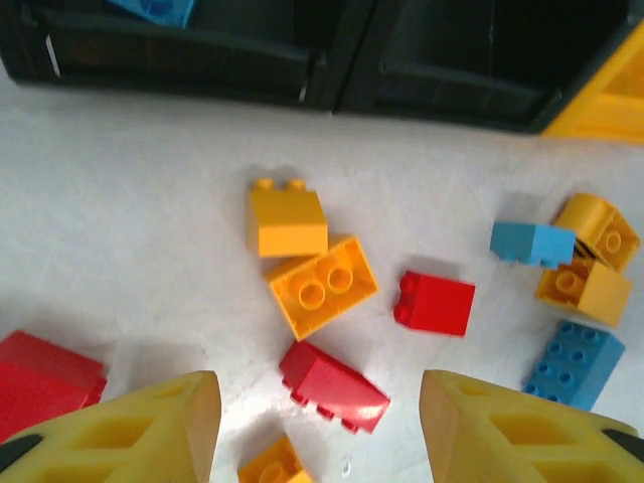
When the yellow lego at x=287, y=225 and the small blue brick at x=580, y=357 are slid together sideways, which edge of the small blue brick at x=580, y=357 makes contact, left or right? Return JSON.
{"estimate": "left"}
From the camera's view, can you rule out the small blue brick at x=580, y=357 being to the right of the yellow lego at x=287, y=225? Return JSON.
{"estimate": "no"}
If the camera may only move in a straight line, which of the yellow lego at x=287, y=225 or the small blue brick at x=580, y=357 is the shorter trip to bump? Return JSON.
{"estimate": "the yellow lego"}
